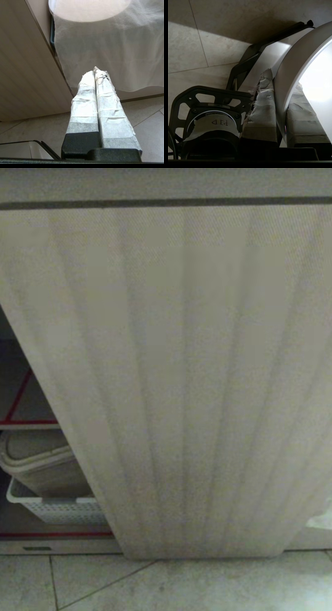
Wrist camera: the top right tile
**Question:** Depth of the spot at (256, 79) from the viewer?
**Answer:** 51.7 cm

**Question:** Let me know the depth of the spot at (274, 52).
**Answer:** 47.7 cm

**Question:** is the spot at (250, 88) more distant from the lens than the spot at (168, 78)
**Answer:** no

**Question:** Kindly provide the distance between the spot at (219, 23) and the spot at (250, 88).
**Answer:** 32.6 cm

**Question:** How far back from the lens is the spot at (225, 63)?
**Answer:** 73.4 cm

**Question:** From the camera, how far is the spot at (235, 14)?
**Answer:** 64.1 cm

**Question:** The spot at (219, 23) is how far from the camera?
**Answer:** 64.8 cm

